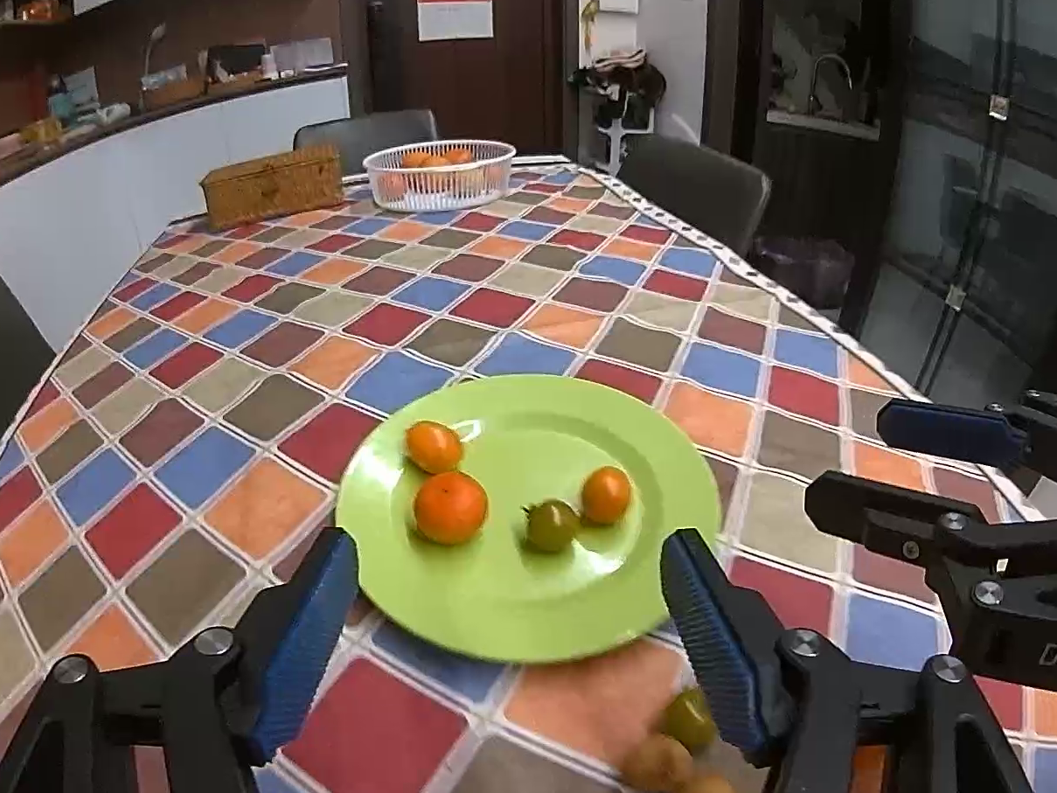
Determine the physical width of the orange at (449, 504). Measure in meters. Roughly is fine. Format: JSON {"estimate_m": 0.04}
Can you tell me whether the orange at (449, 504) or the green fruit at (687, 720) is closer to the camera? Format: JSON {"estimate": "green fruit"}
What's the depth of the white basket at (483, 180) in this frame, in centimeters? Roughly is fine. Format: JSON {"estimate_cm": 81}
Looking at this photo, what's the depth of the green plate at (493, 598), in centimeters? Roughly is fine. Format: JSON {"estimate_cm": 26}
